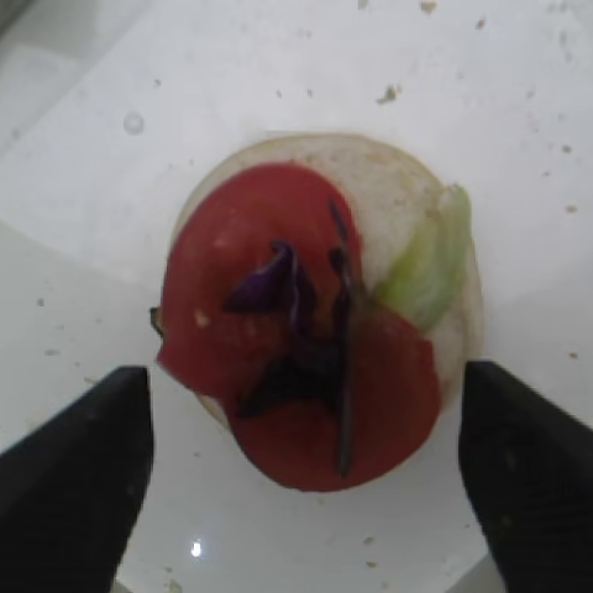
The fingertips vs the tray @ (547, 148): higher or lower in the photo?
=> Lower
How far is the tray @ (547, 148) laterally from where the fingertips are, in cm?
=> Right: 6.9 centimeters
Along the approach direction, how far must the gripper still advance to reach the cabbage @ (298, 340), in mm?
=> Approx. 35 millimeters
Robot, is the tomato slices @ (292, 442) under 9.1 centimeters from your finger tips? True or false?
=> True
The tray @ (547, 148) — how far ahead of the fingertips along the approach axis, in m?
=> Approx. 0.070 meters
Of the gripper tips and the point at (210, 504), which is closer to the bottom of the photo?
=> The point at (210, 504)
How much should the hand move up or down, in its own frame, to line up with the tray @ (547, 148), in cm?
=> Up: 3.9 centimeters
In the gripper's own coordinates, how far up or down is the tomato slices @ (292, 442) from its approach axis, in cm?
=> Down: 3.1 centimeters
